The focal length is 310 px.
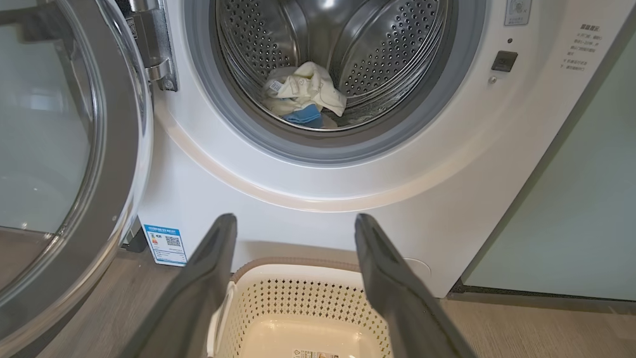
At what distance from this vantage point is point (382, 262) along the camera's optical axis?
83 mm

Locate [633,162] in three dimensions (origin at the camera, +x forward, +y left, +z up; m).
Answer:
(0.426, -0.428, 0.022)

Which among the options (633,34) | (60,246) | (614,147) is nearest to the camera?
(60,246)

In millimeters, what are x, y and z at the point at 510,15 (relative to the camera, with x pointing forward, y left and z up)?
(337, -206, 176)

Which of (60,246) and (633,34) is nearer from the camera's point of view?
(60,246)

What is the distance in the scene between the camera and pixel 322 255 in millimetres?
566

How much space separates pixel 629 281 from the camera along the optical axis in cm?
58.2

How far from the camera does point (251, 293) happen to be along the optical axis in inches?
20.99

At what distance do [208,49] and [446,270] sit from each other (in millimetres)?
533

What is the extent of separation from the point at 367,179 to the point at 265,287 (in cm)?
26.1

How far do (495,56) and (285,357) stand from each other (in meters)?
0.55

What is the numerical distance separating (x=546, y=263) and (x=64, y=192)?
0.71 metres

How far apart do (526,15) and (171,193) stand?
0.53 m

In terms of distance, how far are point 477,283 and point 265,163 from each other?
1.512 ft

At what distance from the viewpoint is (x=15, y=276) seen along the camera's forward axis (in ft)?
0.75

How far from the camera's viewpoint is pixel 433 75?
39.6cm

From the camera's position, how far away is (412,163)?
1.497 ft

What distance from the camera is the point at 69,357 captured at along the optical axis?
1.608 feet

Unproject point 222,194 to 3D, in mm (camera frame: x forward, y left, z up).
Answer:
(490, 152, -26)

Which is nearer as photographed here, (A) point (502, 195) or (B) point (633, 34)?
(B) point (633, 34)

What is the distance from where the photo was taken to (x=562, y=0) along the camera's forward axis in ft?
1.03

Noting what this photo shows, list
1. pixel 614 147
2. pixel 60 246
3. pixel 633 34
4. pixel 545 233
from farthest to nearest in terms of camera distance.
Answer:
pixel 545 233
pixel 614 147
pixel 633 34
pixel 60 246
